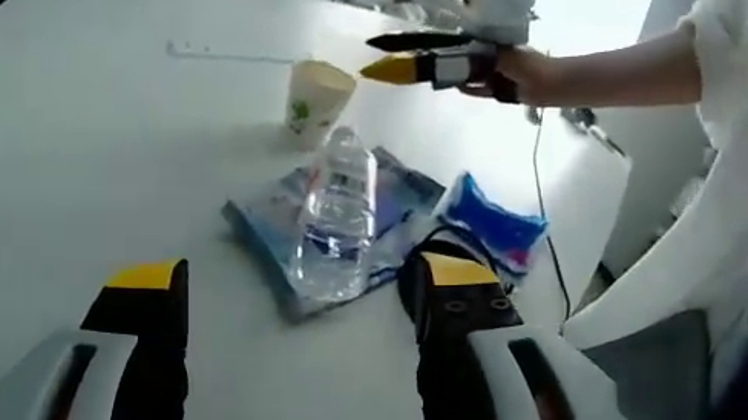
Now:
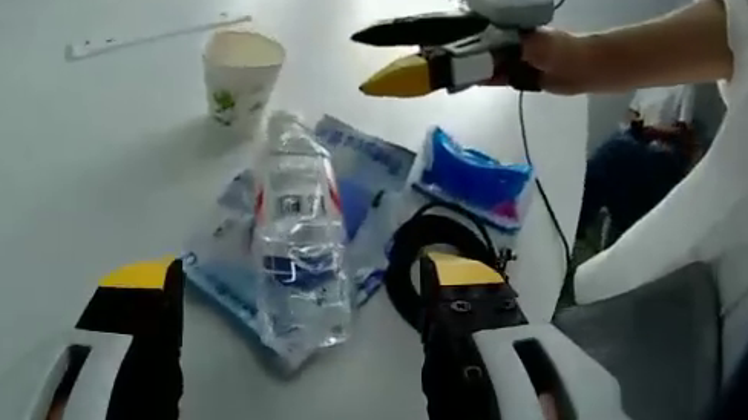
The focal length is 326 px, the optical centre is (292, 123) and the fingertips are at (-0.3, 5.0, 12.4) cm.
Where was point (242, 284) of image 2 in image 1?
[281, 242]
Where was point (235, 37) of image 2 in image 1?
[317, 65]
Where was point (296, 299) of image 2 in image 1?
[323, 266]
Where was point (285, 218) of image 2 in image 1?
[330, 197]
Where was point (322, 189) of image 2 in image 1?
[365, 178]
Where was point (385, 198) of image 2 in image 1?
[412, 217]
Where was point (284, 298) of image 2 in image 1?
[313, 261]
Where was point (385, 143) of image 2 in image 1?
[422, 175]
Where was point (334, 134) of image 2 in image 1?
[383, 162]
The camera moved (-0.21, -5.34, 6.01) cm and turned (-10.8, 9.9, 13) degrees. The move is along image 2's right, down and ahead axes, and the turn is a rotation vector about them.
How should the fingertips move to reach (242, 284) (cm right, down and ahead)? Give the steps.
Same point in image 1: (281, 242)
Lens distortion: too large to triangulate
Estimated depth ≈ 18.8 cm
Right of the camera ≈ -3.2 cm
Down from the camera ≈ 10.2 cm
Offset = (right, down, depth) - fingertips = (-3.2, 10.2, 18.8) - (-0.3, 5.0, 12.4) = (-2.9, 5.2, 6.4) cm
Would closing now pinch that exact spot? no
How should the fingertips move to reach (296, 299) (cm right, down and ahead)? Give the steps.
Same point in image 1: (323, 266)
Lens distortion: too large to triangulate
Estimated depth ≈ 16.0 cm
Right of the camera ≈ 0.2 cm
Down from the camera ≈ 9.6 cm
Offset = (right, down, depth) - fingertips = (0.2, 9.6, 16.0) - (-0.3, 5.0, 12.4) = (0.5, 4.6, 3.6) cm
Would closing now pinch that exact spot? no
